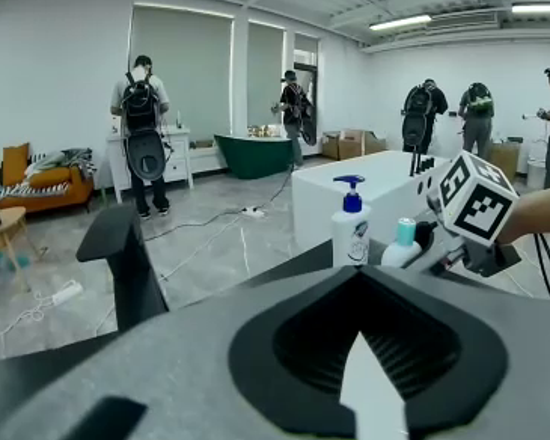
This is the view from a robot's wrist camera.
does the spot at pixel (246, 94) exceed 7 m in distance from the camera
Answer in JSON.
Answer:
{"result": false}
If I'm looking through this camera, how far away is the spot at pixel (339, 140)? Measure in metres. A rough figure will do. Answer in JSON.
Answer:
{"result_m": 4.1}
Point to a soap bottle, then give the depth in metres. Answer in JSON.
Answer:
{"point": [348, 223], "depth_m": 0.3}
